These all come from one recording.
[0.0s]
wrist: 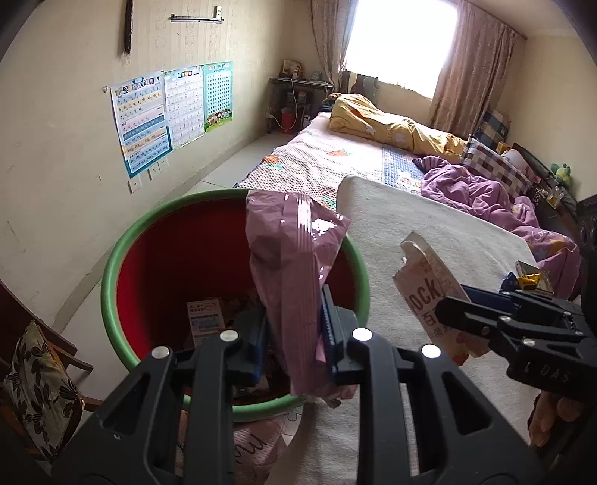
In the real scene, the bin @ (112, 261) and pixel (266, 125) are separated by 2.80 m, point to point.
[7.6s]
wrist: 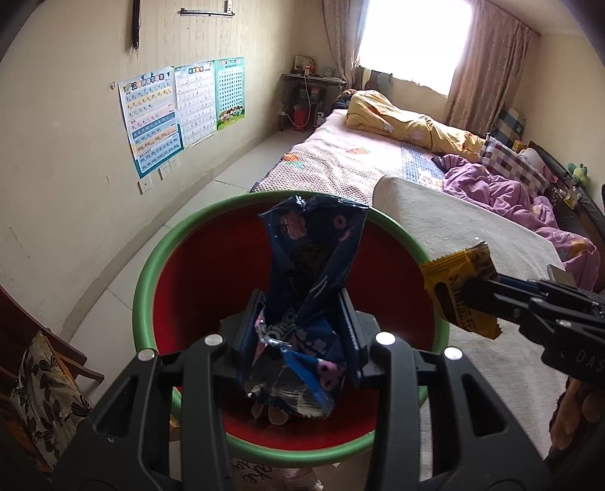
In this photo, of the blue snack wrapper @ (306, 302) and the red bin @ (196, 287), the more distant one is the red bin.
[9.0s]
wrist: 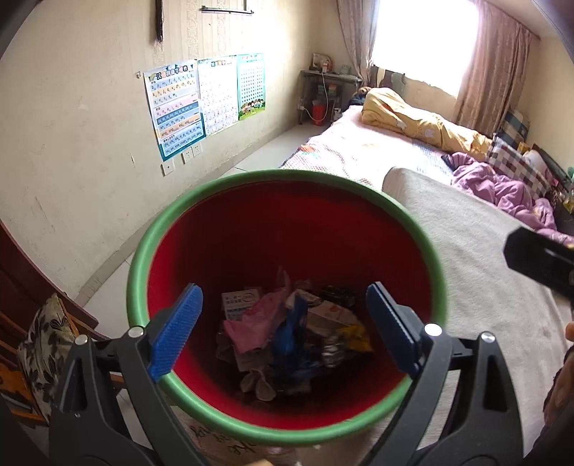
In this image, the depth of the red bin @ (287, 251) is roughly 0.28 m.
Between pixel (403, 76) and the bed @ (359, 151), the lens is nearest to the bed @ (359, 151).
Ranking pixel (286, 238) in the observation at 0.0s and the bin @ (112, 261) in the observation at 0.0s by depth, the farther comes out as the bin @ (112, 261) in the observation at 0.0s.
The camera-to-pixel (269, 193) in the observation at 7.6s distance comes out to 0.23 m.
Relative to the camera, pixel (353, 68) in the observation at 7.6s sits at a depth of 2.12 m.
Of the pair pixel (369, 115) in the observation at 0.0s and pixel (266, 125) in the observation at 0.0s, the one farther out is pixel (266, 125) in the observation at 0.0s.
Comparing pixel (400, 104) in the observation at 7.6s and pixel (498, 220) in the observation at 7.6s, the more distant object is pixel (400, 104) in the observation at 7.6s.
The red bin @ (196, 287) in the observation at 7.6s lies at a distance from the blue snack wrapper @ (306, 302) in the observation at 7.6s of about 0.15 m.
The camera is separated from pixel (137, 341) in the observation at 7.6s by 0.10 m.
